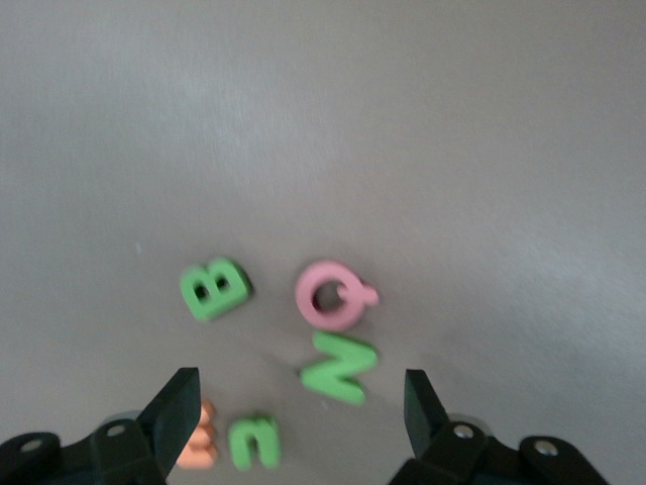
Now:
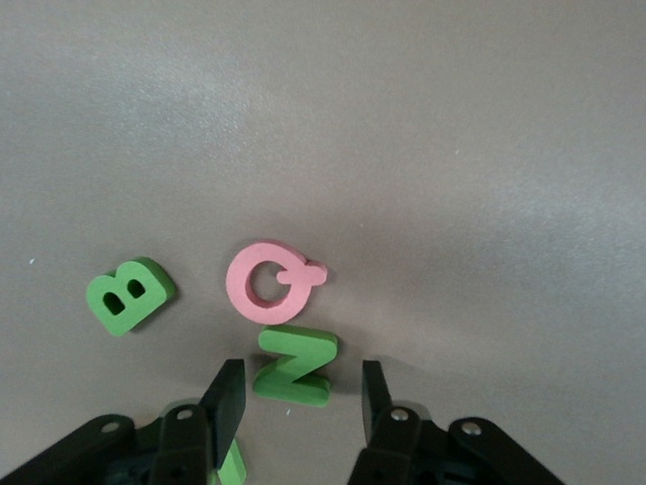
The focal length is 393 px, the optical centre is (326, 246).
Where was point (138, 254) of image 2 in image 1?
[226, 255]
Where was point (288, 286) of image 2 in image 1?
[344, 300]
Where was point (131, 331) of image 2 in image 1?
[212, 319]
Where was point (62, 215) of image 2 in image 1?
[171, 215]
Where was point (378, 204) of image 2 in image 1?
[425, 247]
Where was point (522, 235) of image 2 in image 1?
[536, 289]
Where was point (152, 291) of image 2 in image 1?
[236, 288]
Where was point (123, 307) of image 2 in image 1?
[209, 297]
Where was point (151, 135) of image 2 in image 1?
[256, 165]
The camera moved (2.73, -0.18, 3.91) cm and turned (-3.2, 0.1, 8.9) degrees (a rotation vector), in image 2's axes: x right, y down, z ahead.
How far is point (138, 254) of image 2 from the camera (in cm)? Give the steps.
In image 1: (226, 255)
Lens distortion: small
Corrected for the turn = (226, 255) rotated by (3.2, -0.1, -8.9) degrees = (226, 249)
Shift in x = 226 - 138 = 88 px
Pixels from centre = 226 - 326 = -100 px
Depth = (focal length · move right - pixels from centre · move ahead) / shift = (393 · 2.73 - (-100) · 3.91) / 88 = (1072.89 - (-391)) / 88 = 1463.89 / 88 = 16.6 cm
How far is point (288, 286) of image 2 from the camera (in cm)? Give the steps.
In image 1: (344, 300)
Lens distortion: small
Corrected for the turn = (344, 300) rotated by (3.2, -0.1, -8.9) degrees = (350, 275)
Shift in x = 350 - 288 = 62 px
Pixels from centre = 350 - 326 = 24 px
Depth = (focal length · move right - pixels from centre · move ahead) / shift = (393 · 2.73 - 24 · 3.91) / 62 = (1072.89 - 93.84) / 62 = 979.05 / 62 = 15.8 cm
